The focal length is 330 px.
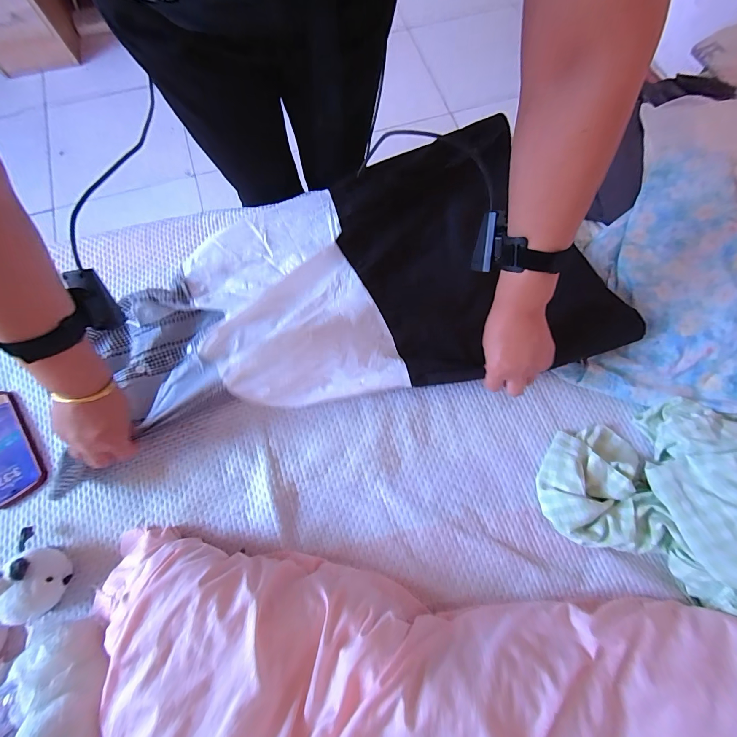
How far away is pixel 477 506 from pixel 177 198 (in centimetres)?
140.3

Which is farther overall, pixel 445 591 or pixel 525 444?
pixel 525 444

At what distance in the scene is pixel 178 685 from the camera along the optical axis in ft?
1.113

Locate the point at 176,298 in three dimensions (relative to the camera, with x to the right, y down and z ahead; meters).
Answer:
(-0.297, -0.108, 0.514)

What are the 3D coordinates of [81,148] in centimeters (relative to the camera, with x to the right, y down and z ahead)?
(-130.2, -99.6, 150.7)

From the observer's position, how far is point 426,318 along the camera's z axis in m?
0.512

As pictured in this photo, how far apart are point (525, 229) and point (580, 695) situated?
0.499 metres

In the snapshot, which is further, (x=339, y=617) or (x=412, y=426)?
(x=412, y=426)

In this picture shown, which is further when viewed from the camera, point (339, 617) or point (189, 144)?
point (189, 144)

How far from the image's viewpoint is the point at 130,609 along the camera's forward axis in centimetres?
36.9

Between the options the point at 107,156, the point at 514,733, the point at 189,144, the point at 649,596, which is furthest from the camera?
the point at 107,156

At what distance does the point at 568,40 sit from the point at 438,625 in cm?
57.3

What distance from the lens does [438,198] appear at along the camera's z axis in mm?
557

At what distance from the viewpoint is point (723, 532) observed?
412mm

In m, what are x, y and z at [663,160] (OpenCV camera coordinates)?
(0.508, -0.359, 0.574)

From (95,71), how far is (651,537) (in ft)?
8.422

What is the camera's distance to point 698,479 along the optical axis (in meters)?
0.444

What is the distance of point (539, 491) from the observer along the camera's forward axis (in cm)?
49.2

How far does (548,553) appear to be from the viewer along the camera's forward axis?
47.5cm

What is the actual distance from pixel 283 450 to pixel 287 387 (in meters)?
0.106

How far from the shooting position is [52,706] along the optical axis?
13.54 inches

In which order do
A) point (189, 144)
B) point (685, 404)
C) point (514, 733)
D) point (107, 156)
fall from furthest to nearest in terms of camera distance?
point (107, 156) > point (189, 144) > point (685, 404) > point (514, 733)

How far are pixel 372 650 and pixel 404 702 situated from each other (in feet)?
0.166
